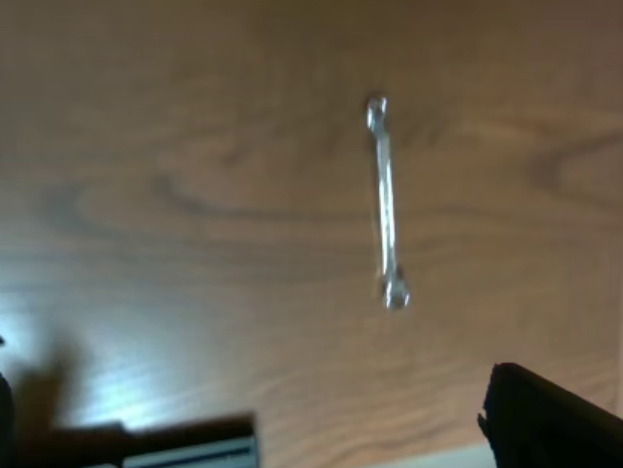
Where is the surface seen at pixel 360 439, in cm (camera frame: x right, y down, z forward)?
(4.0, 17.5, 43.2)

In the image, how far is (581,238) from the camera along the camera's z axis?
0.464 metres

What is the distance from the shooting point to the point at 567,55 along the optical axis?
1.402 ft

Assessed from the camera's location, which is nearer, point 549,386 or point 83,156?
point 549,386

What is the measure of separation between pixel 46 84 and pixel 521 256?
0.400m

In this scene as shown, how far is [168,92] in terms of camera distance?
335mm

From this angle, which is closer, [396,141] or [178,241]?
[178,241]

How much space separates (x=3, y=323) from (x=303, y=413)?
24.3 cm

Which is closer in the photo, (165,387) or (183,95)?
(183,95)

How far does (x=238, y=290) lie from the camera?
376 millimetres

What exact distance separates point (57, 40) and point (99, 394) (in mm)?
256

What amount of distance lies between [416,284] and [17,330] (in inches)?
12.21

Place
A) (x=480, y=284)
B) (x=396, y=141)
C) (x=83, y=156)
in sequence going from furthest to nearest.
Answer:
1. (x=480, y=284)
2. (x=396, y=141)
3. (x=83, y=156)

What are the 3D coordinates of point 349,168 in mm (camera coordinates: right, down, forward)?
(28, -50, 386)

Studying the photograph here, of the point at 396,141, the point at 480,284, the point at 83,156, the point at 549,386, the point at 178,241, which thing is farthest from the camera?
the point at 480,284

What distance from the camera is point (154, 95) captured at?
0.333 meters

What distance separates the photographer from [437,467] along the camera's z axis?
0.461m

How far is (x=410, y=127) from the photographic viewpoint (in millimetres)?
396

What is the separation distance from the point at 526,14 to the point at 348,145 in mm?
178

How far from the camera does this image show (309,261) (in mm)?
390

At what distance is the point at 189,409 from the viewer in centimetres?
38.1

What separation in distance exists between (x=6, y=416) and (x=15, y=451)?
0.329m

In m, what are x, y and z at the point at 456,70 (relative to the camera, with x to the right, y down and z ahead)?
(0.111, -0.127, 0.399)
